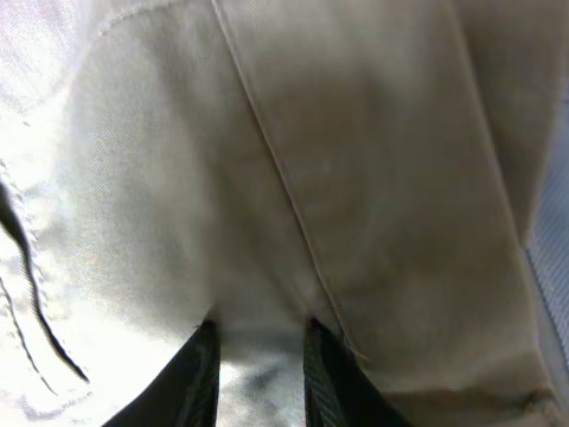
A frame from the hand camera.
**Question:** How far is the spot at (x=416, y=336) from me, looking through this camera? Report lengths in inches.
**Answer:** About 3.6 inches

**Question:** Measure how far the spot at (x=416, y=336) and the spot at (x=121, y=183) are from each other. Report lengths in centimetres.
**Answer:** About 7.9 centimetres

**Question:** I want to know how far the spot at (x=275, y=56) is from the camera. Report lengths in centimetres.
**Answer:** About 8.0 centimetres

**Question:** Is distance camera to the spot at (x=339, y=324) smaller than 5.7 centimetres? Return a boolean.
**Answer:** False

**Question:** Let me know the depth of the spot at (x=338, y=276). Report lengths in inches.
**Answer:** About 3.6 inches

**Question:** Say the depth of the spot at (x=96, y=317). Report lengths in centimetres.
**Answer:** About 10.1 centimetres

